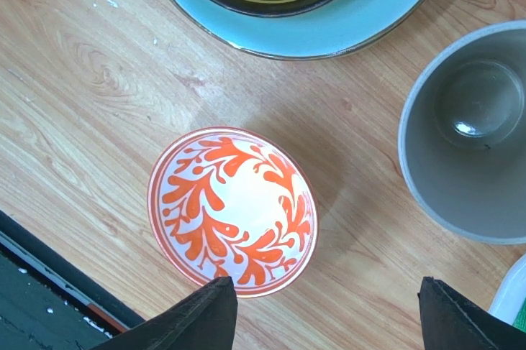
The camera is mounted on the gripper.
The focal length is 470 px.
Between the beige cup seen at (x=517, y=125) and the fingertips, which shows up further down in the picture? The fingertips
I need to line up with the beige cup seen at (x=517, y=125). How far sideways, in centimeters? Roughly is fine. Right 12 cm
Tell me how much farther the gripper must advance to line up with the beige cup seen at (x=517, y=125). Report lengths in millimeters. 160 mm
